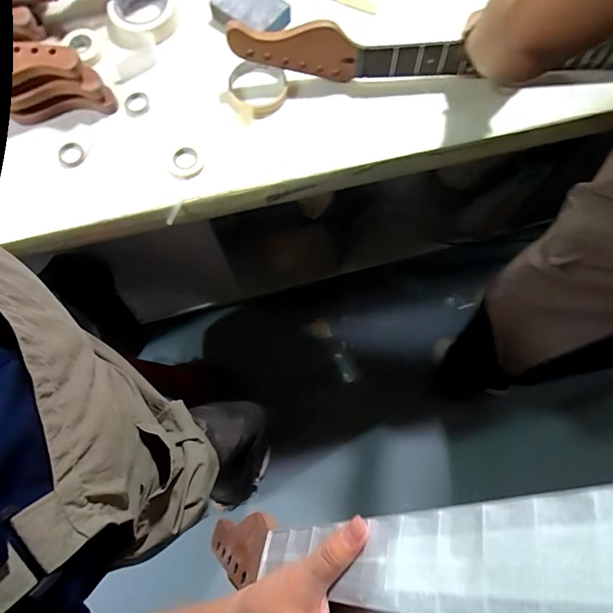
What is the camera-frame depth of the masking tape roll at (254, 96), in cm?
60.1
